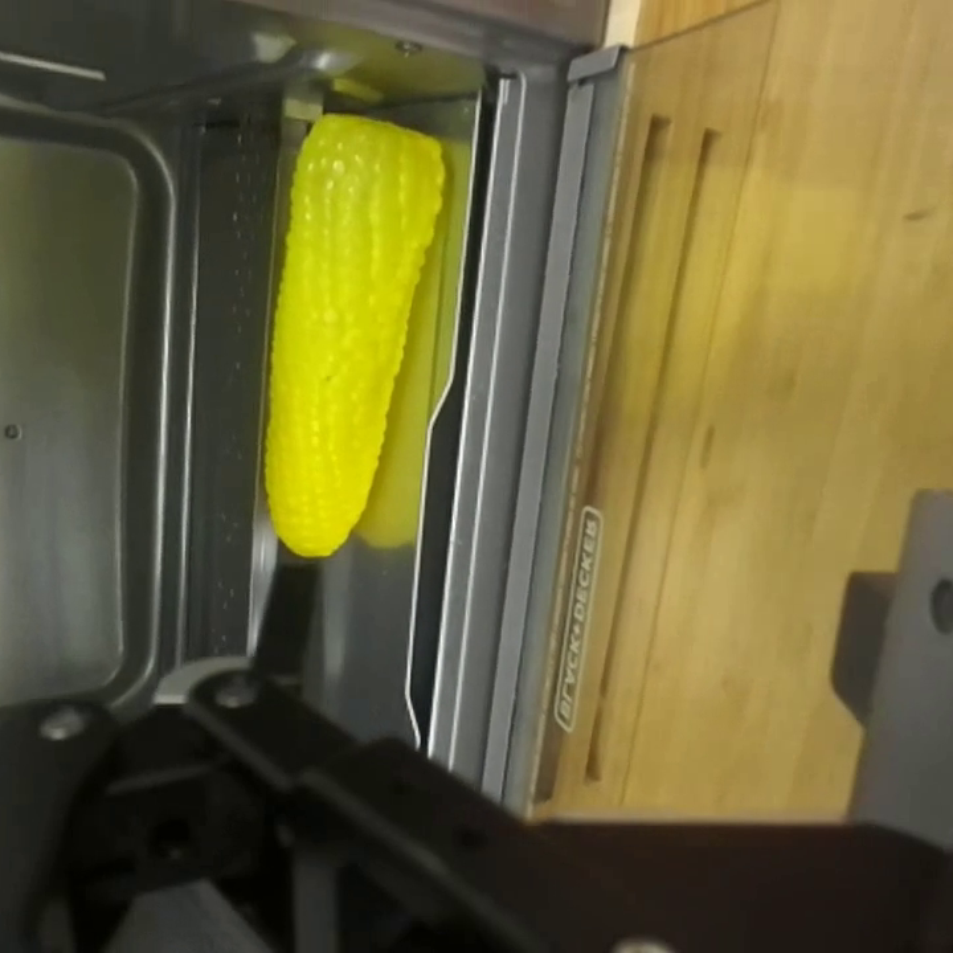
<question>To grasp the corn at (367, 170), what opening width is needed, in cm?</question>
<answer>The corn at (367, 170): about 4.6 cm.</answer>
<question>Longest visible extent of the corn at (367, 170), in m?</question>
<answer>Looks like 0.156 m.</answer>
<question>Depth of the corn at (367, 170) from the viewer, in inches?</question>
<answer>Roughly 12.1 in.</answer>
